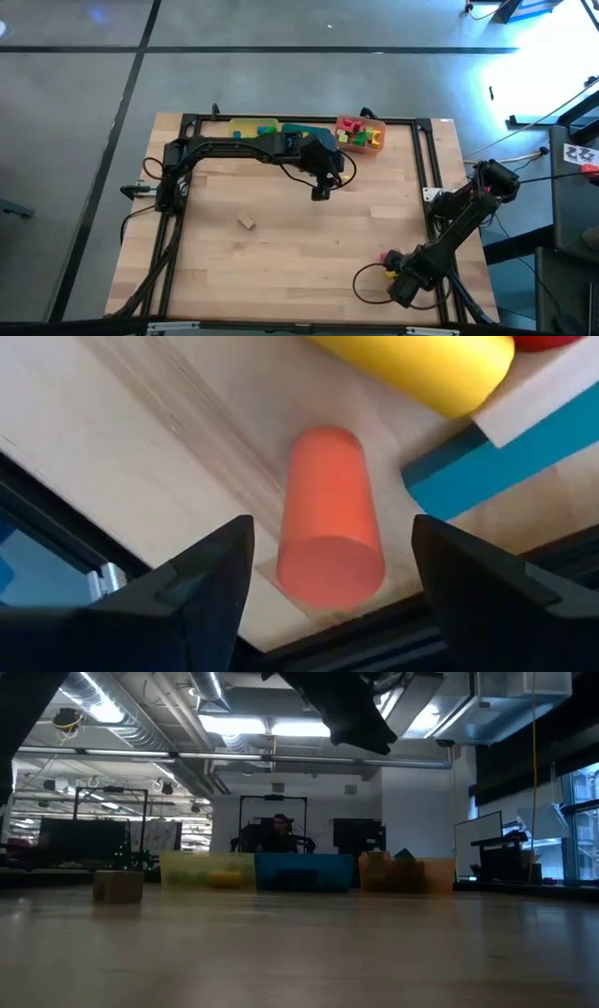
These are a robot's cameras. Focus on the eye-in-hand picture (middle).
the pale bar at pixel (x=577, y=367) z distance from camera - 9.3 cm
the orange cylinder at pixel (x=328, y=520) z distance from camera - 9.4 cm
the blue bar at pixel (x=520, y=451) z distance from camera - 12.1 cm
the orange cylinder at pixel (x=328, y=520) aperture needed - 2.6 cm
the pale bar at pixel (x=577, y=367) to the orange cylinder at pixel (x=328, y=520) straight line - 7.5 cm
